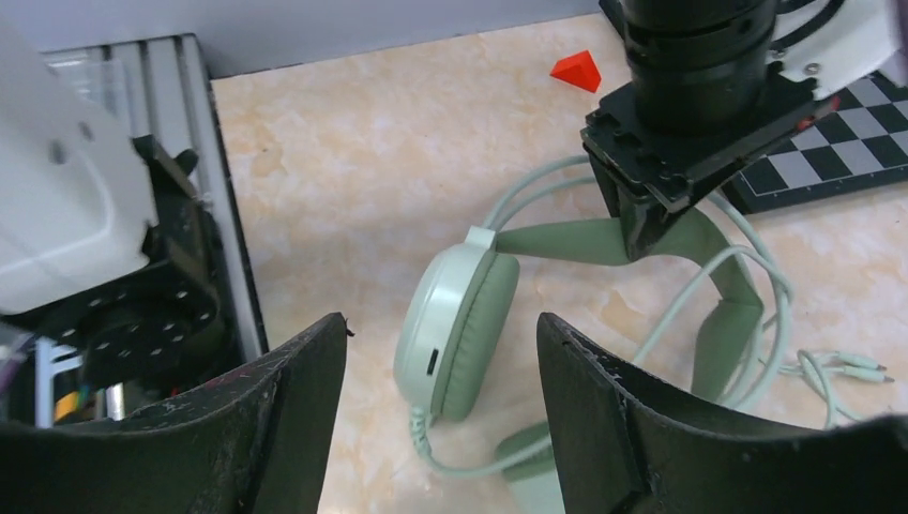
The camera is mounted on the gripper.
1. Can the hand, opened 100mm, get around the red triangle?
Yes
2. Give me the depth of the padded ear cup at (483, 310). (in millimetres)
Approximately 233mm
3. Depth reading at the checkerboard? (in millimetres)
Approximately 418mm
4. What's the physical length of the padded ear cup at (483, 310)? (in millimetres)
Approximately 92mm
